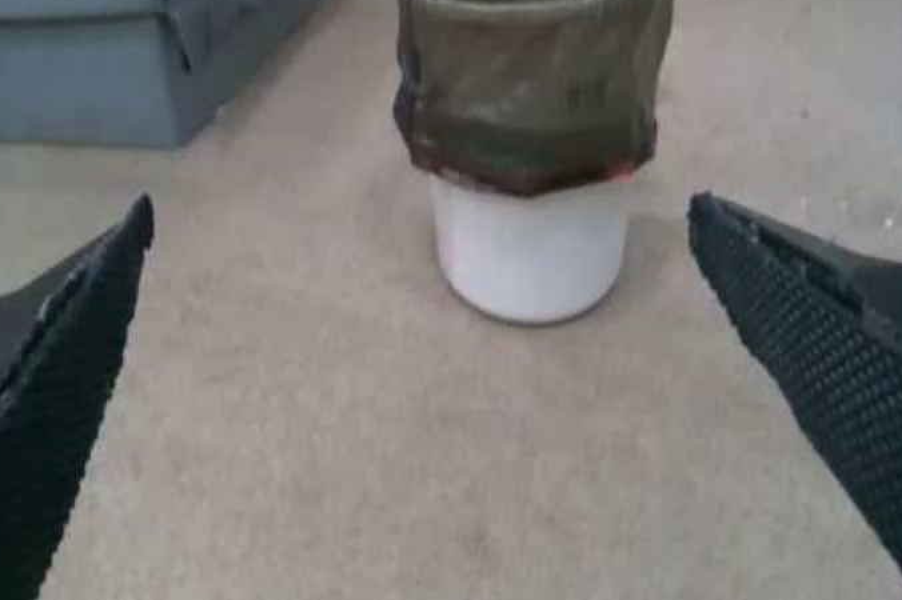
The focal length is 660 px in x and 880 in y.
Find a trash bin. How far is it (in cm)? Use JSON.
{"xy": [534, 18], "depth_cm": 52.1}
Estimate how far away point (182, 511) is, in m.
0.537
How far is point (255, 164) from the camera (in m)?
0.978
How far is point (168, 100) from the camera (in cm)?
98.8
